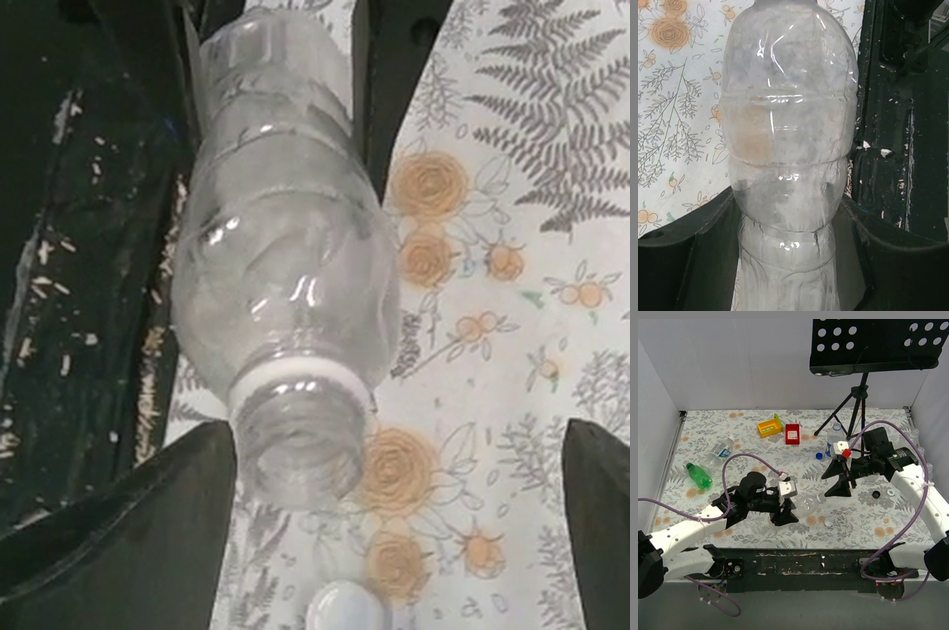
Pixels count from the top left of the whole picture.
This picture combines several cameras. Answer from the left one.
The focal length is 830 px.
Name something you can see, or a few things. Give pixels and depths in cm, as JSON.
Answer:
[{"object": "white cap", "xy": [345, 618], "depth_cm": 35.8}]

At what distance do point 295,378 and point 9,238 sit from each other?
0.322 m

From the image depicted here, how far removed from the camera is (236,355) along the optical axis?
0.624ft

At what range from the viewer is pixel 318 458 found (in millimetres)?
164

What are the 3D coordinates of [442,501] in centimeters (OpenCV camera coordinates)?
(5.8, 8.4, 36.7)

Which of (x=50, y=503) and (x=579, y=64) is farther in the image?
(x=579, y=64)

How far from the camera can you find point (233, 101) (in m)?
0.243

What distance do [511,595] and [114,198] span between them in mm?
285

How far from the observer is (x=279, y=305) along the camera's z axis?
191mm

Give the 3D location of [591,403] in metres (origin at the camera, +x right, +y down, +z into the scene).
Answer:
(0.128, 0.041, 0.370)

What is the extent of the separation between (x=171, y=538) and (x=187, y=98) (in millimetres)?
151

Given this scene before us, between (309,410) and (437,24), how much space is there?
0.112 m

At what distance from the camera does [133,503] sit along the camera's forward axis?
10.4 cm

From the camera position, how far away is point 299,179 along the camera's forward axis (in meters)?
0.210

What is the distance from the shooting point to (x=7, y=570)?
8.5 centimetres

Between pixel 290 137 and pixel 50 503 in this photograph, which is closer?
pixel 290 137

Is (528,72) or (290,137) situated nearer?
(290,137)

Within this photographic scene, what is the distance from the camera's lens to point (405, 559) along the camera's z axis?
14.24 inches
